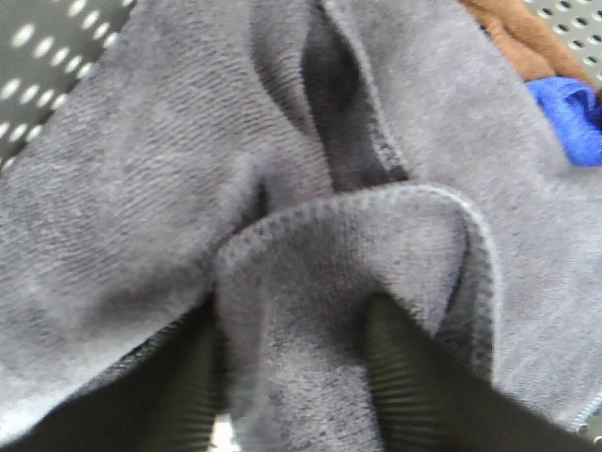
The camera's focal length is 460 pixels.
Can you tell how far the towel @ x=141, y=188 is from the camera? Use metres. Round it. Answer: approx. 0.11m
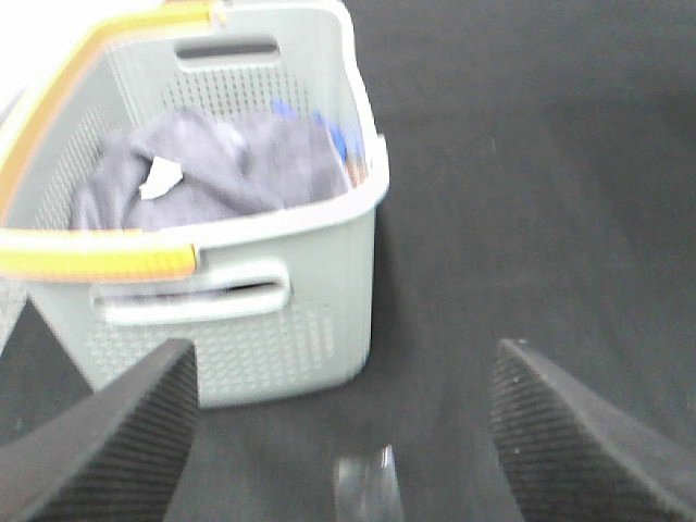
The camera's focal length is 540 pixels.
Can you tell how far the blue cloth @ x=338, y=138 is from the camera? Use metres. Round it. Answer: approx. 0.60m
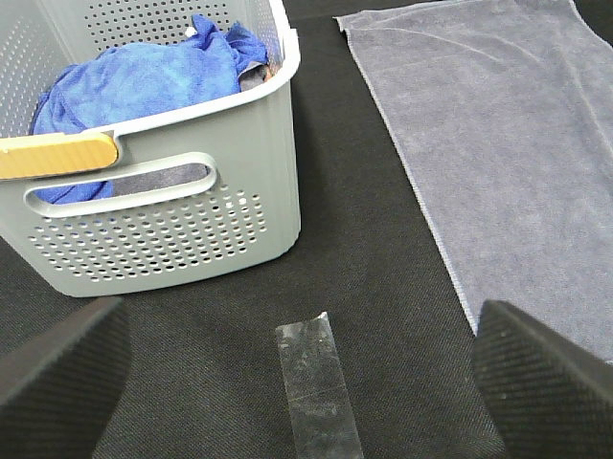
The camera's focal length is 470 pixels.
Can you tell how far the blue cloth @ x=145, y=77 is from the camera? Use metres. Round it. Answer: approx. 0.44m
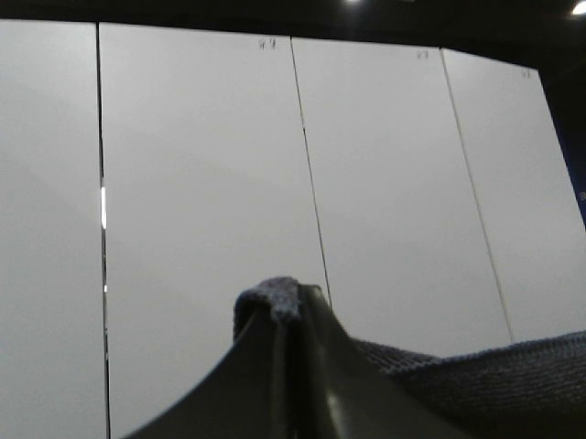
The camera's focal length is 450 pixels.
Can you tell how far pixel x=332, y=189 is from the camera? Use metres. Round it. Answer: approx. 0.93m
